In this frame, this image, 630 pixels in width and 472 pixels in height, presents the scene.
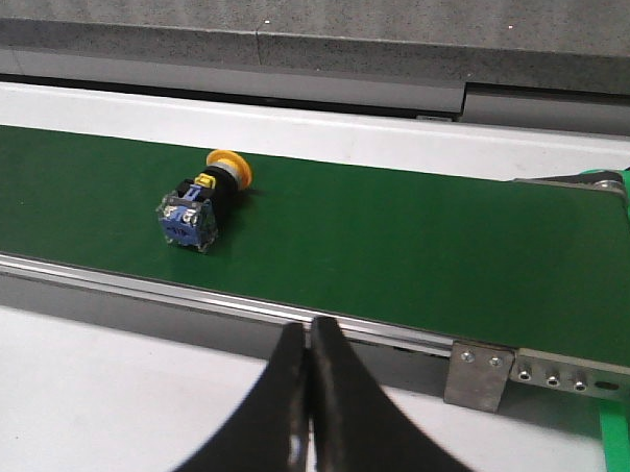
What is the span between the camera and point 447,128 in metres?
0.566

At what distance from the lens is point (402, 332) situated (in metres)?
0.312

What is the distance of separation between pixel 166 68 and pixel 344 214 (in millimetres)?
349

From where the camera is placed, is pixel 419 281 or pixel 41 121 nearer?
pixel 419 281

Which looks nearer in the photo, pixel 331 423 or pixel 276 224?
pixel 331 423

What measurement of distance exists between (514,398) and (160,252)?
259mm

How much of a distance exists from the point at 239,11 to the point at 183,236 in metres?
0.349

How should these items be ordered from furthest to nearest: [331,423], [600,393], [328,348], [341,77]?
[341,77] → [600,393] → [328,348] → [331,423]

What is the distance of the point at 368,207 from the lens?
0.382 metres

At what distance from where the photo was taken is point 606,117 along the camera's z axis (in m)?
0.530

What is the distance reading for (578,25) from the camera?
514 millimetres

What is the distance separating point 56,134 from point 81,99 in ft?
0.699

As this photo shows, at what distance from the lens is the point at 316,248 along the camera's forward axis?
0.357 m

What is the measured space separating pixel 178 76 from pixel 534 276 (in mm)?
463

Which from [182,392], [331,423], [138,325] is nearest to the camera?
[331,423]

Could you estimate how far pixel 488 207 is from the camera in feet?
1.228

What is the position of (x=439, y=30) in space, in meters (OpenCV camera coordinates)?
(0.127, -0.210, 0.524)

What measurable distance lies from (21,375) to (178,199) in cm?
17.9

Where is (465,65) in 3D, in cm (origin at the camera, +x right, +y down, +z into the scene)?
(14.9, -17.0, 50.9)

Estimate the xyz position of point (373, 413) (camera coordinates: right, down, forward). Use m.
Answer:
(0.009, 0.026, 0.076)

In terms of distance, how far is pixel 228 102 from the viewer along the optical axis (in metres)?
0.636

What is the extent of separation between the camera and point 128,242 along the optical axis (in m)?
0.370

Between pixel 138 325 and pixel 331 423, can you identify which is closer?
pixel 331 423
